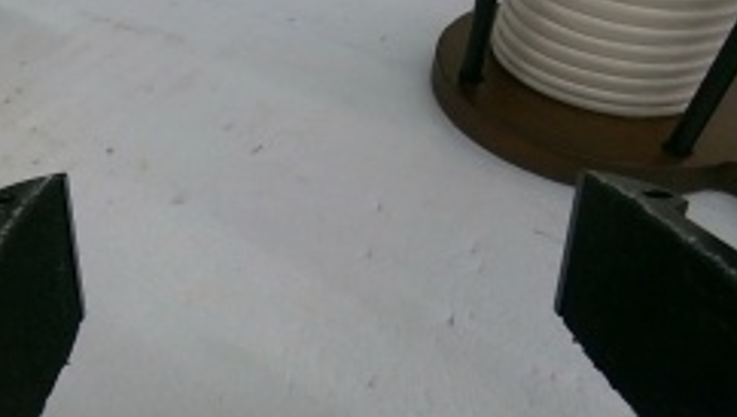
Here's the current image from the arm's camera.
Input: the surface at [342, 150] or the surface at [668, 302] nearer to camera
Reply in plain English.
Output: I'd say the surface at [668, 302].
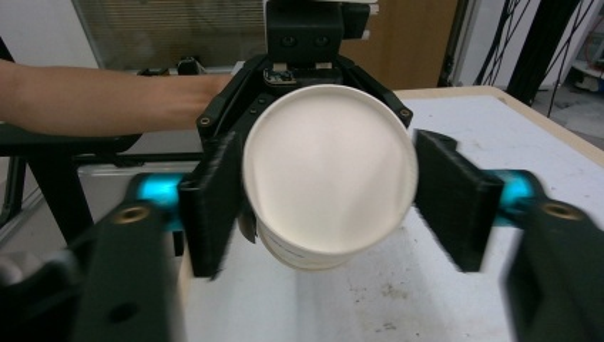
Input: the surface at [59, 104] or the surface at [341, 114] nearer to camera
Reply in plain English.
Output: I'd say the surface at [341, 114].
